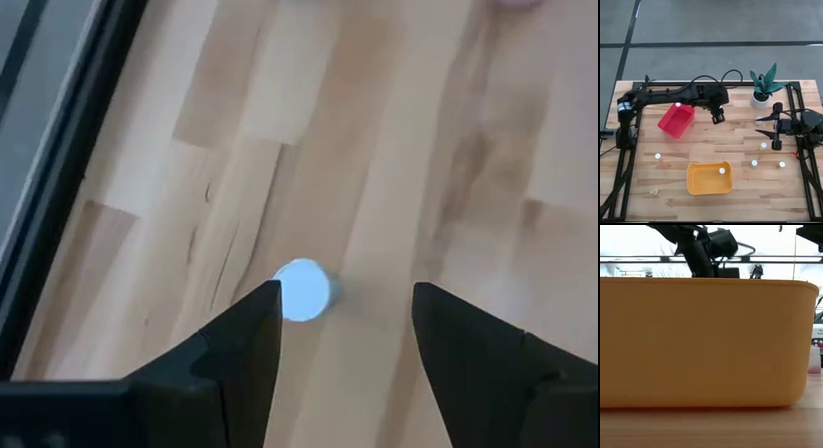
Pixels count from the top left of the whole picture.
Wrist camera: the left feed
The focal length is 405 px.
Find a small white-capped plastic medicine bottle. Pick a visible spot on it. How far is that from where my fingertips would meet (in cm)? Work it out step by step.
Where the fingertips would meet: at (349, 298), depth ~ 11.0 cm
Small white-capped plastic medicine bottle: at (305, 289), depth ~ 17.3 cm
Forward = object depth - fingertip depth = 17.3 - 11.0 = 6.3 cm
Right of the fingertips ~ -1.3 cm
Down from the fingertips ~ 0.7 cm
Straight-line distance = sqrt(forward**2 + right**2 + down**2) = sqrt(6.3**2 + (-1.3)**2 + 0.7**2) = 6.5 cm
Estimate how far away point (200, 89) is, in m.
0.264
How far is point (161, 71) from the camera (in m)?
0.271
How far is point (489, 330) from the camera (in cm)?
7.5
